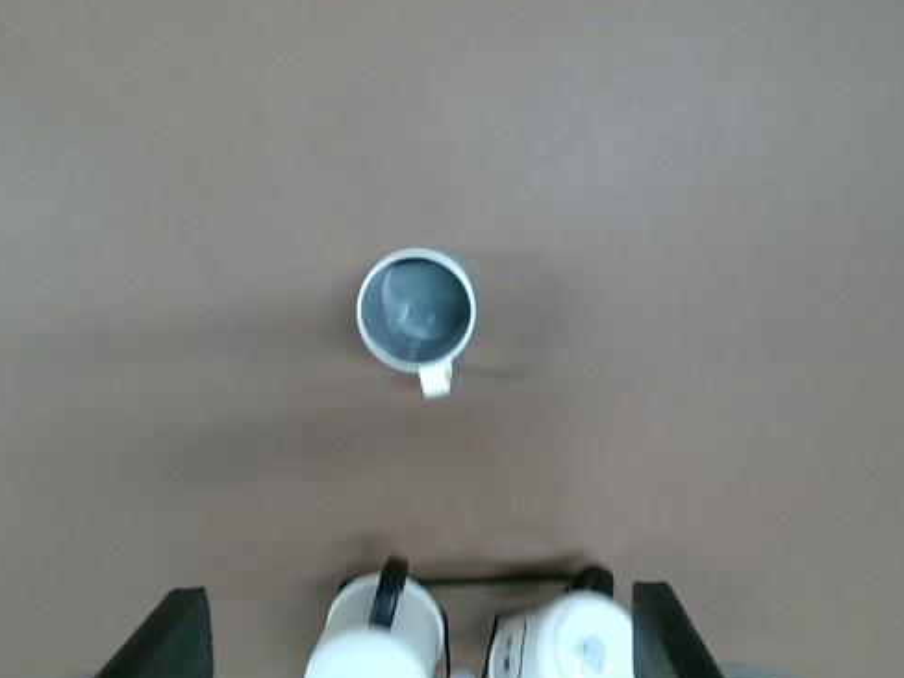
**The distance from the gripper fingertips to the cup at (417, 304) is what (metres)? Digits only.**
0.423

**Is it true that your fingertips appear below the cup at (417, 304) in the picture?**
yes

